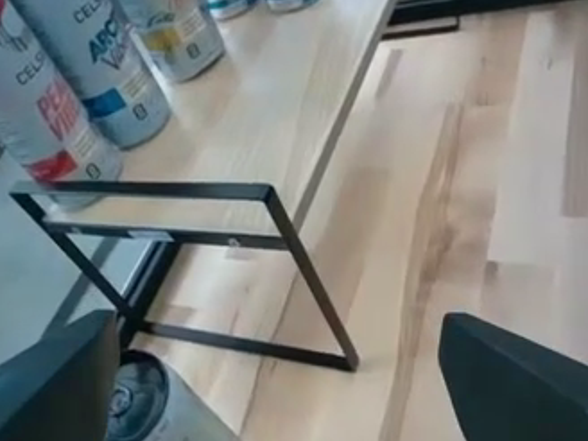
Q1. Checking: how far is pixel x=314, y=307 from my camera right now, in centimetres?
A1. Somewhere near 45.7 centimetres.

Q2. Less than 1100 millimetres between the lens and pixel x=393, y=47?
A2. Yes.

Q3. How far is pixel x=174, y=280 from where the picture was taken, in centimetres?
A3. I'd estimate 52.7 centimetres.

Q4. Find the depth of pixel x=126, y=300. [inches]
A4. 19.8 inches from the camera.

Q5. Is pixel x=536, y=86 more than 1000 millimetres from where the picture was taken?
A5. No.

